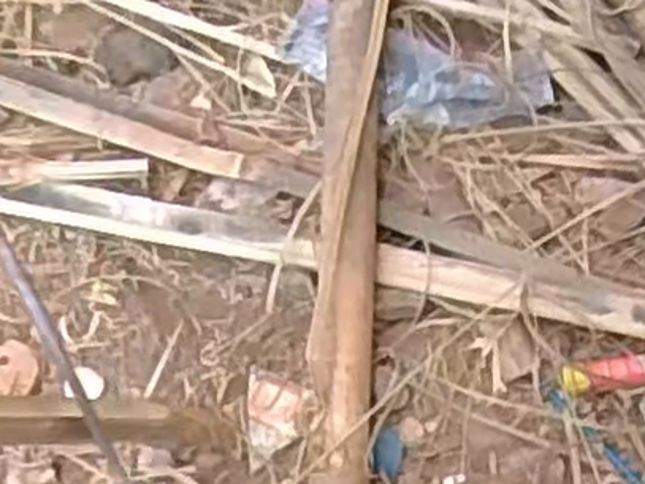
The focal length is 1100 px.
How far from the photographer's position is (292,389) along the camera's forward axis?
2.238 feet

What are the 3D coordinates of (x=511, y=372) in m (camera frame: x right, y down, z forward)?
(0.119, 0.082, 0.685)

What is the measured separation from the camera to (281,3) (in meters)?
0.781

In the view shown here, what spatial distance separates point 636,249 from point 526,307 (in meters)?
0.100

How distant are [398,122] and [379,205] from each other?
0.176 feet

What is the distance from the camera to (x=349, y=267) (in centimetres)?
65.5

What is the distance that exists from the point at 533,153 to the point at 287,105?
6.66 inches

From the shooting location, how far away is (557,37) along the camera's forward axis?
73.6cm

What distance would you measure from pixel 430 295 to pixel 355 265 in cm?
5.8

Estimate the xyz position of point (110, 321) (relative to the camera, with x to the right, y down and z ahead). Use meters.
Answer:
(-0.137, 0.052, 0.718)

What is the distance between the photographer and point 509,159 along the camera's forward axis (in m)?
0.731

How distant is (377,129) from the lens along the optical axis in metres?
0.694

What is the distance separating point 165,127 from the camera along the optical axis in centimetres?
75.1

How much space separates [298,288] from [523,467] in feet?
0.596

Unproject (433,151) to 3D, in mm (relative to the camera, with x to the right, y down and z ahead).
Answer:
(72, -58, 714)

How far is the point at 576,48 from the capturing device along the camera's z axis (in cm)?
73.0

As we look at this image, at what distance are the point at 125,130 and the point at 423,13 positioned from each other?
0.216m

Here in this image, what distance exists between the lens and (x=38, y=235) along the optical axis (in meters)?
0.740
